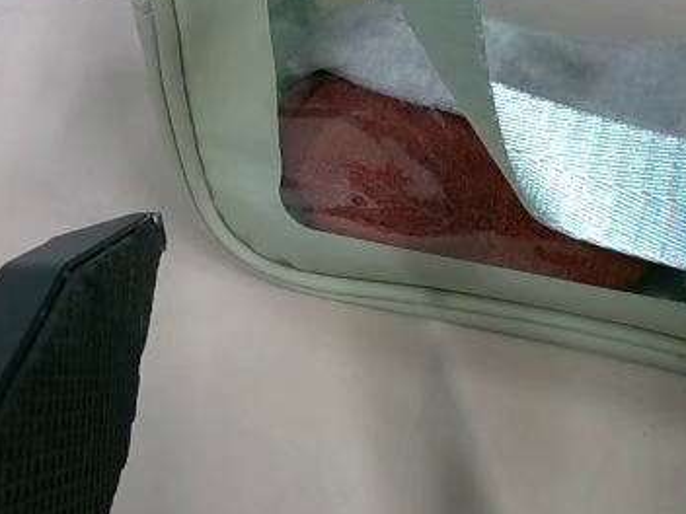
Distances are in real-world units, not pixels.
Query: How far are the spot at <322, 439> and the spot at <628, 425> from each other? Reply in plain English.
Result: Best guess: 2.5 inches.
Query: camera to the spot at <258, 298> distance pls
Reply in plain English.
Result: 7.4 inches or so.
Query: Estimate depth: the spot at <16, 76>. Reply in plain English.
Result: Depth: 10.3 inches.
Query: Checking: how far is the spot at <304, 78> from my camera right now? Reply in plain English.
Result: Close to 7.6 inches.
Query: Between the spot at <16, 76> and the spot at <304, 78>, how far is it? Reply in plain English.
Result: Straight line: 4.9 inches.
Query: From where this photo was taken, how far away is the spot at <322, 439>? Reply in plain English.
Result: Approximately 6.4 inches.
